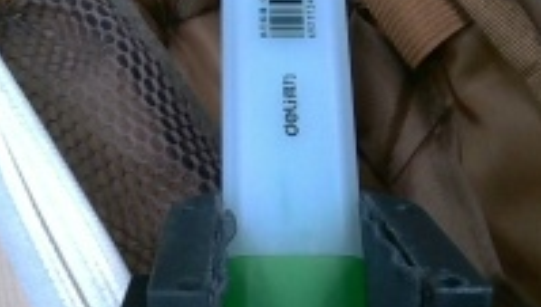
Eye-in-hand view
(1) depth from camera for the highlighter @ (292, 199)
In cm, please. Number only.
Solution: 9.4
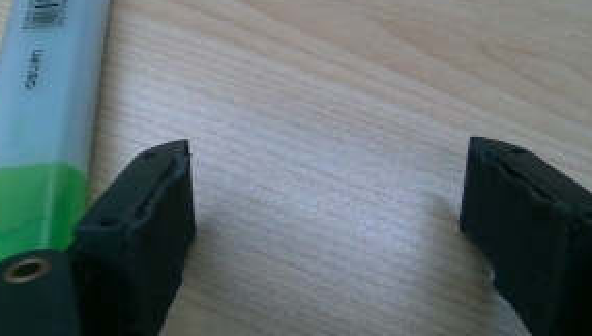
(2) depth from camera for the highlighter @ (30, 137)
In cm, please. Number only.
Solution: 10.3
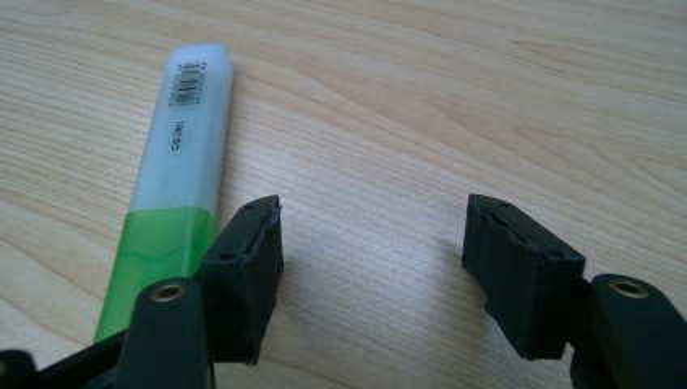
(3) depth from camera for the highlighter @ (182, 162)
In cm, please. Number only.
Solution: 11.2
